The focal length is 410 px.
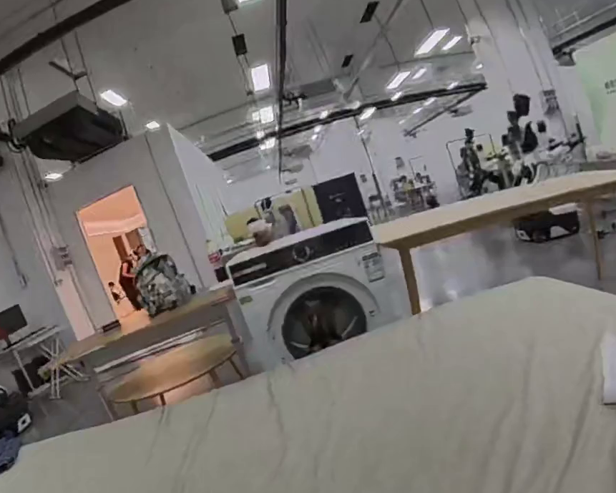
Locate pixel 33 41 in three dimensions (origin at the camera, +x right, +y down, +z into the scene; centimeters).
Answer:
(-269.7, -236.4, 336.6)

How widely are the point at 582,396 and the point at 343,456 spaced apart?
397 mm

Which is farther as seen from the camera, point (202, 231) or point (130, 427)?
point (202, 231)

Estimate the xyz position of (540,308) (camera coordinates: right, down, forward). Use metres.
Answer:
(0.573, 0.119, 0.899)

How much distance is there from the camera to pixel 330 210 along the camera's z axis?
8336mm

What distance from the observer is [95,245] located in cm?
649.6

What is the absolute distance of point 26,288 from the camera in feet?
17.872

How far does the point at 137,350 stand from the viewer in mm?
1658

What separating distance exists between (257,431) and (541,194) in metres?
1.716

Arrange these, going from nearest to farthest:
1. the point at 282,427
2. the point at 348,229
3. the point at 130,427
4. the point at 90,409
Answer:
the point at 282,427, the point at 130,427, the point at 348,229, the point at 90,409

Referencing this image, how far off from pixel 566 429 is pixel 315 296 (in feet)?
4.018

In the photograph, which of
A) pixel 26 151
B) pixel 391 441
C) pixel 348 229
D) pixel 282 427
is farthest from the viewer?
pixel 26 151

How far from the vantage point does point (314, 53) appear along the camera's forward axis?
8924 mm

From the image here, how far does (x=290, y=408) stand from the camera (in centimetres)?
79.8

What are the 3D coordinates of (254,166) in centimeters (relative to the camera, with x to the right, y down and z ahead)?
(-112.8, -176.8, 881.8)

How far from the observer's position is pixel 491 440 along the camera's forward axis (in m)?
0.494

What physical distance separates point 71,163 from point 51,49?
2.155 metres

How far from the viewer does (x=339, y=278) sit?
1.607 m

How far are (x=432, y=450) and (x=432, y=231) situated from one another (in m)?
1.206

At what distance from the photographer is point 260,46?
8811 millimetres

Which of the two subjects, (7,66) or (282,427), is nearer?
(282,427)

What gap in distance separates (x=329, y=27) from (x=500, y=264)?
739.6cm

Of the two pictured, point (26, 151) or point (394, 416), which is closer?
point (394, 416)
